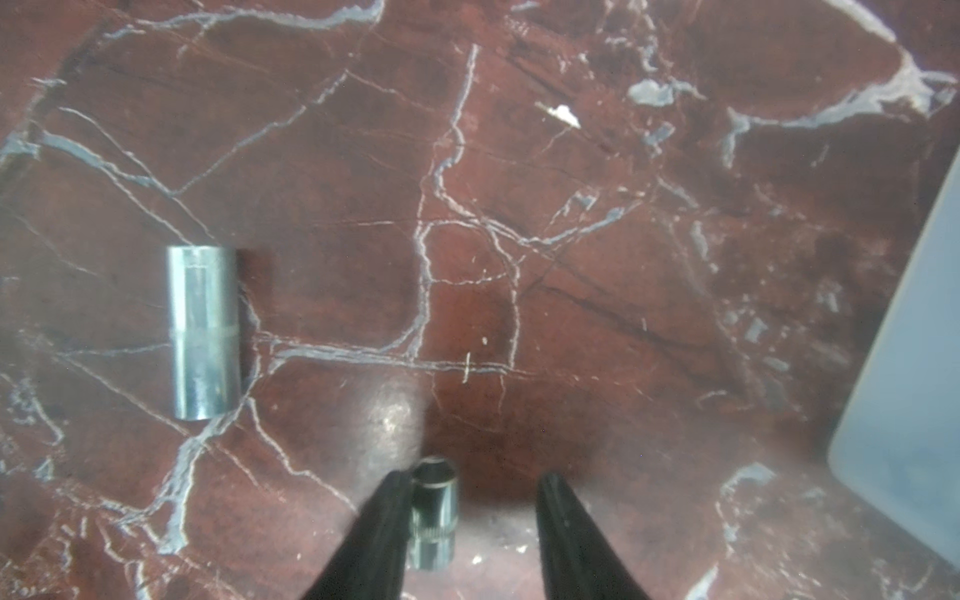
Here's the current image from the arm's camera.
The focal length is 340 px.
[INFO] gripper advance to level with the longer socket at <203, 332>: 0.021 metres
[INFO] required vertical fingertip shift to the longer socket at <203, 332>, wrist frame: Up by 0.035 metres
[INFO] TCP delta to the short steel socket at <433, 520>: Left by 0.012 metres, down by 0.017 metres and forward by 0.002 metres
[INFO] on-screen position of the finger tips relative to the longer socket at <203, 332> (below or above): Below
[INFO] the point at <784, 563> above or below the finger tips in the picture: Below
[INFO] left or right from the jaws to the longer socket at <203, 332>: Left
